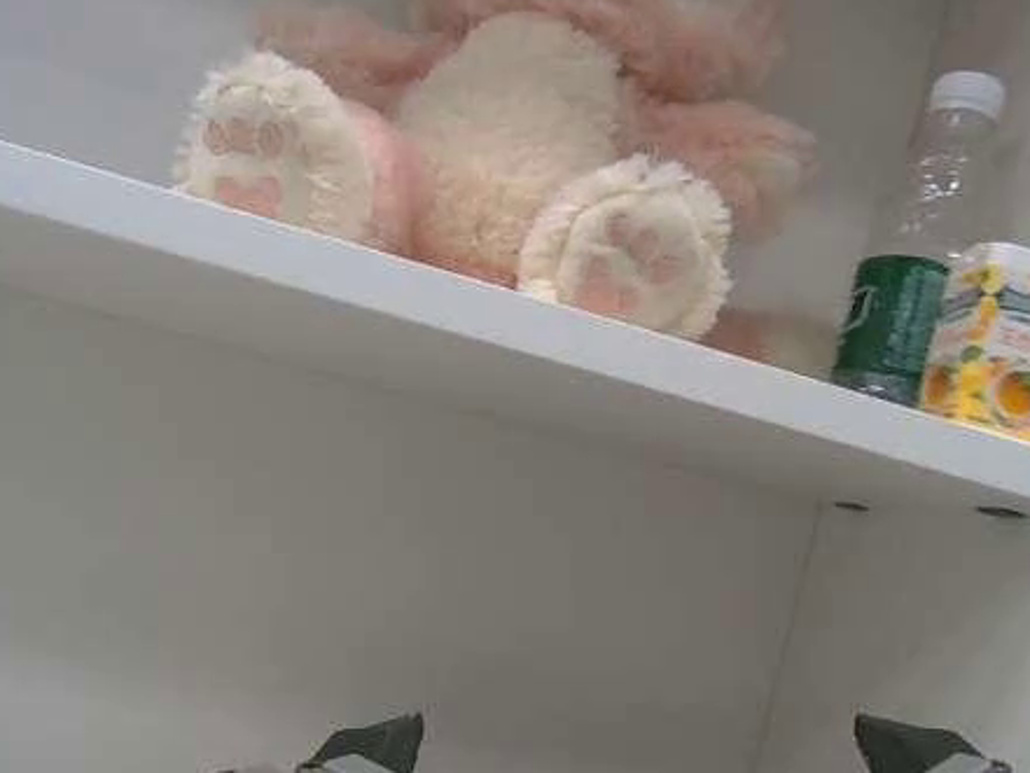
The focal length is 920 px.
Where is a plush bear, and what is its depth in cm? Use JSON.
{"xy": [552, 143], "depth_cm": 37.5}
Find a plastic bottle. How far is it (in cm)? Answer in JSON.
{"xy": [926, 225], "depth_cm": 40.3}
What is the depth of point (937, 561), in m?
0.41
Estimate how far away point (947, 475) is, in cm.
30.8
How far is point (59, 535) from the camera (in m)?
0.48
